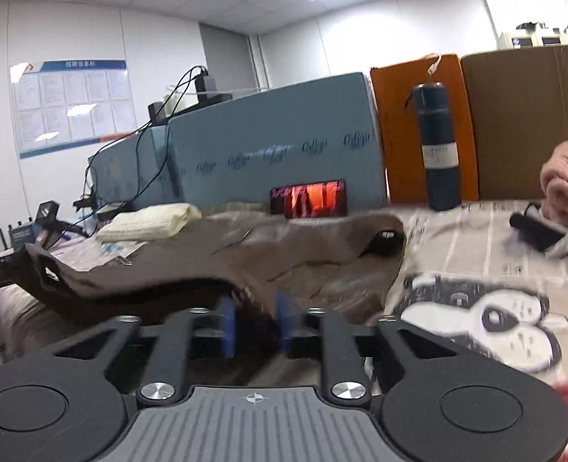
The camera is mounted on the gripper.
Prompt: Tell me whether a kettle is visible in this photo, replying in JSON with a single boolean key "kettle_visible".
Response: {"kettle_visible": false}

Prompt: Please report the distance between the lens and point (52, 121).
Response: About 1.847 meters

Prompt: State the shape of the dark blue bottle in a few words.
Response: An upright cylinder

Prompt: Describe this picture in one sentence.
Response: Seen from just behind a dark gripper, a crumpled brown garment lies on a bed-like surface with a panda-print cover, with a phone-like screen, a dark blue bottle and a blue-grey headboard-like panel behind it.

